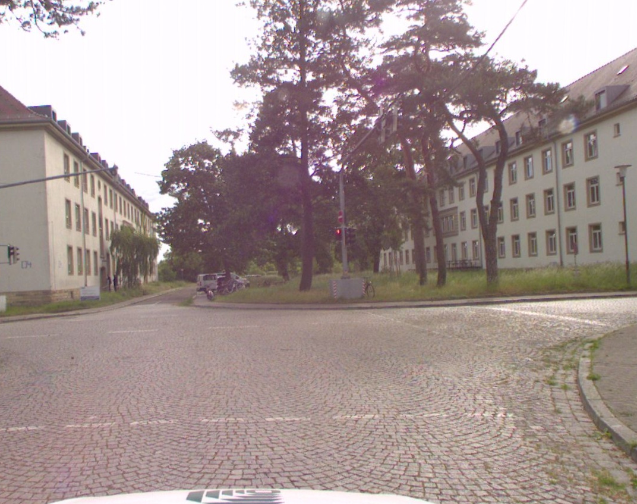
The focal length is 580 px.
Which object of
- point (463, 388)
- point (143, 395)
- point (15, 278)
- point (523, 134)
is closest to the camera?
point (143, 395)

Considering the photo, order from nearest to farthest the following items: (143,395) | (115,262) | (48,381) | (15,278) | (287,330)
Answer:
(143,395), (48,381), (287,330), (15,278), (115,262)

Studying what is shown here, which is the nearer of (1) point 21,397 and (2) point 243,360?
(1) point 21,397

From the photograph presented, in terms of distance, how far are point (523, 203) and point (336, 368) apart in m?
52.9

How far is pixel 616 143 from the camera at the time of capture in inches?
1800

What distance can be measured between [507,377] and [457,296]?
18231mm

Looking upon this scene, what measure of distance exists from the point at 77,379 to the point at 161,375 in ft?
4.36

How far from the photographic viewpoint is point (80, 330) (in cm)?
1707

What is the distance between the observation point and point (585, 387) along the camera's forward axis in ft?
24.3

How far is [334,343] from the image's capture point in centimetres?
1248

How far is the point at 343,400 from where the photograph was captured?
6.93 metres

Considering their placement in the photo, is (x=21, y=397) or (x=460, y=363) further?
(x=460, y=363)

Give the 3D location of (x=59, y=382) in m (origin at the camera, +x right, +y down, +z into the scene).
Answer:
(-3.94, 1.95, 8.12)

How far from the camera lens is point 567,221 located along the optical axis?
5176 cm

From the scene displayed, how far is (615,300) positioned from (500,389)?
1689 cm

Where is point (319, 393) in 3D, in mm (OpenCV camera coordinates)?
(-52, 1765, 7332)

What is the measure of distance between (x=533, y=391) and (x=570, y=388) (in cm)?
63

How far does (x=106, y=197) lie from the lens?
184ft

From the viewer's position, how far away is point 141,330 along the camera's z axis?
1630cm

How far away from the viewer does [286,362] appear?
975cm

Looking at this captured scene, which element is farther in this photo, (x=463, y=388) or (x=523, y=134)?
(x=523, y=134)

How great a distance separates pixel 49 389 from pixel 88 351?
426cm

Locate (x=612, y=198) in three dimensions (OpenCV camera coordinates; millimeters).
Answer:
(20791, -3754, 46304)
